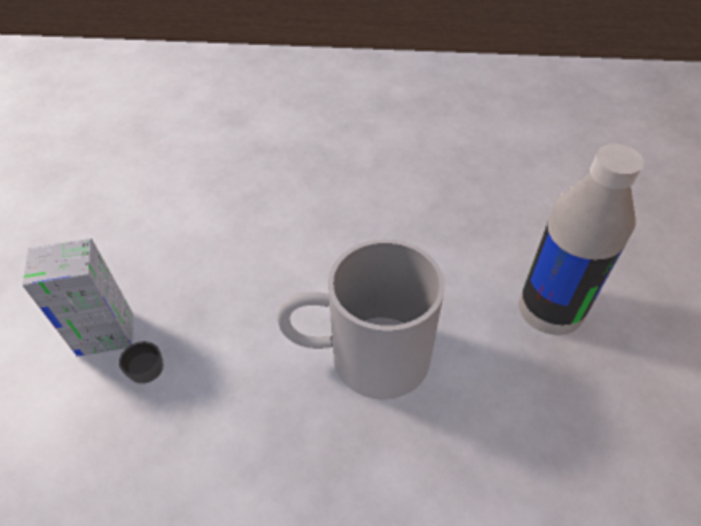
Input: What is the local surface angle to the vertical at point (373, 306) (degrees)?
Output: ~0°
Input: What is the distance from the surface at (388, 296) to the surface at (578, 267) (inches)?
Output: ~5.9 in
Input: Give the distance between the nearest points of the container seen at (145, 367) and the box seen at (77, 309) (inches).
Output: ~0.3 in
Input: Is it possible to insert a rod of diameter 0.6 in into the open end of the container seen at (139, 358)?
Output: Yes
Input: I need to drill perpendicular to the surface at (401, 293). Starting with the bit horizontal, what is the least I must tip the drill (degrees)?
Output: ~0°
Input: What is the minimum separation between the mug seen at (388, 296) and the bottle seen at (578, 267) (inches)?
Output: ~3.6 in
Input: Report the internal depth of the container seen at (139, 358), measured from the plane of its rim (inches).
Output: ~0.5 in
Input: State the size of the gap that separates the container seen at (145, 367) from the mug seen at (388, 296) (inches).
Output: ~4.1 in
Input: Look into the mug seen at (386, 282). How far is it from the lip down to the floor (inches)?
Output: ~3.8 in
